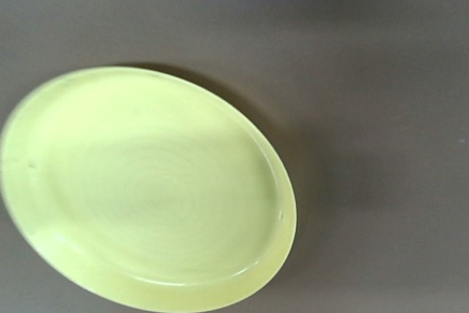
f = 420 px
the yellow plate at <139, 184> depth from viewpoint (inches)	10.8
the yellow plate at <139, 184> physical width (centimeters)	19.1
